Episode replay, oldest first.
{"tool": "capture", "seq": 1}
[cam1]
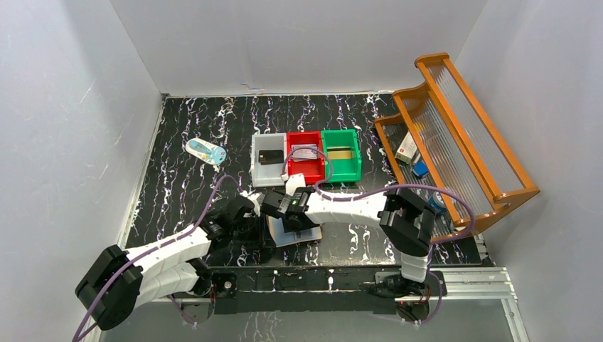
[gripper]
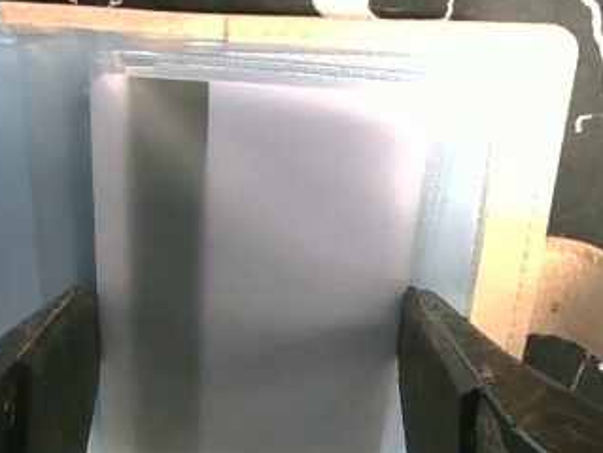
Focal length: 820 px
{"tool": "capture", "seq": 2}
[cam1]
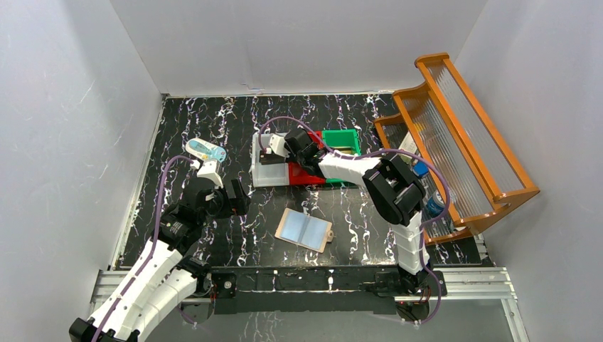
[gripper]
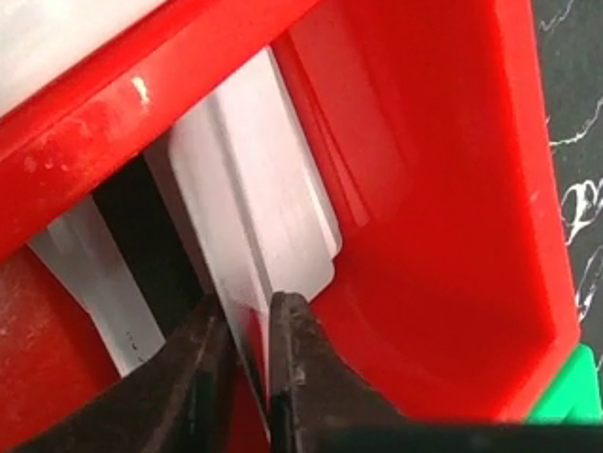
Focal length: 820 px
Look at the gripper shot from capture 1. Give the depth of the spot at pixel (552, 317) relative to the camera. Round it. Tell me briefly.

19 cm, roughly.

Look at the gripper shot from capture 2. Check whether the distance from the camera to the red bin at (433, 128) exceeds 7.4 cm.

Yes.

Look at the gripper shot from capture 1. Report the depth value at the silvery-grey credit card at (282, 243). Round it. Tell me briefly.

Roughly 15 cm from the viewpoint.

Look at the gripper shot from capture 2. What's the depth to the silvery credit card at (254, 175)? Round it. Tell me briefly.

17 cm.

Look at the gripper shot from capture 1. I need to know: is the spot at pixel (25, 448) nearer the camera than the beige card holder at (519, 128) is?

Yes.

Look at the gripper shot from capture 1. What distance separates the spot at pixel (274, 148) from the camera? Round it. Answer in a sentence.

It's roughly 14 cm from the lens.

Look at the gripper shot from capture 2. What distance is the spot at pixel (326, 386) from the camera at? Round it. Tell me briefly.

Around 10 cm.

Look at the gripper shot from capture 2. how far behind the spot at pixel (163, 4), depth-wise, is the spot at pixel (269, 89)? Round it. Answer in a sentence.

The spot at pixel (269, 89) is 8 cm farther back.

